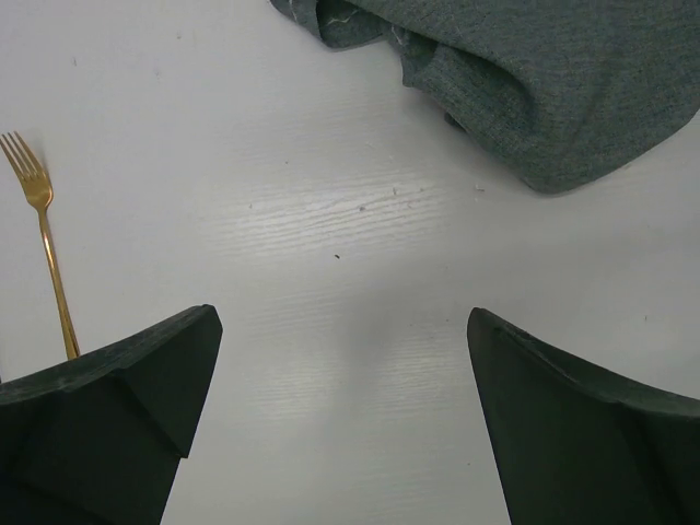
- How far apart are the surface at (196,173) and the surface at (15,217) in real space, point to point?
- about 16 centimeters
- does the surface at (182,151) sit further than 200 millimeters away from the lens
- yes
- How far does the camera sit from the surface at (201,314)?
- about 13 centimeters
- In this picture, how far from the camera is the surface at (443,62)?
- about 26 centimeters
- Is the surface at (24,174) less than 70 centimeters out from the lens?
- yes
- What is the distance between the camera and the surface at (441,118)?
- about 32 centimeters
